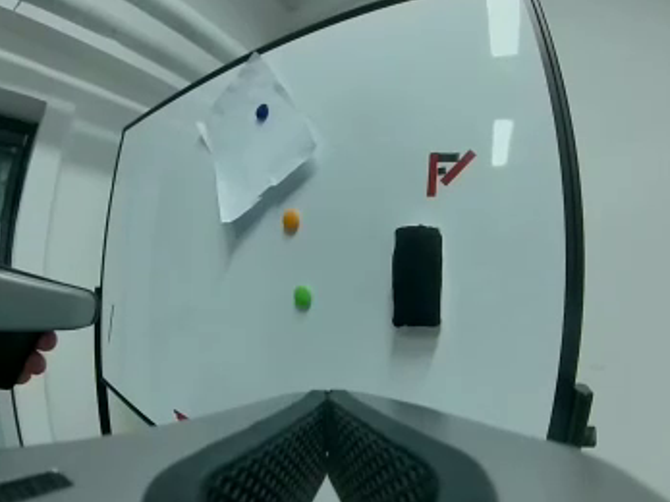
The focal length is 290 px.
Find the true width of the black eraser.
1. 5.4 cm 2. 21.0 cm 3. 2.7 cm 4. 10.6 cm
1
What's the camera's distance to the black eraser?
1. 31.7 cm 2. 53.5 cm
1
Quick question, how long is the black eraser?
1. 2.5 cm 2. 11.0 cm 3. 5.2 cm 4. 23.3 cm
2
